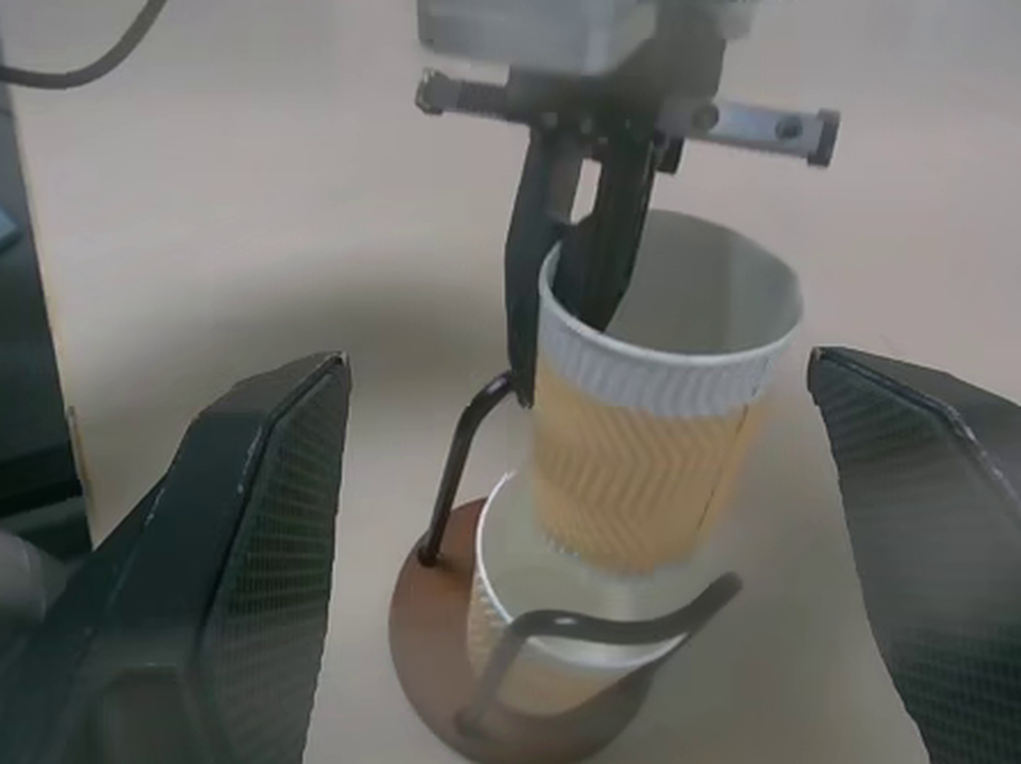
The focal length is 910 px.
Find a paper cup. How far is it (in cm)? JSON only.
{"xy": [648, 409], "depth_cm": 21.7}
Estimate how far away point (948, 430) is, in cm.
7.5
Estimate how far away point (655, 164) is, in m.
0.234
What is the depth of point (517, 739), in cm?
30.9
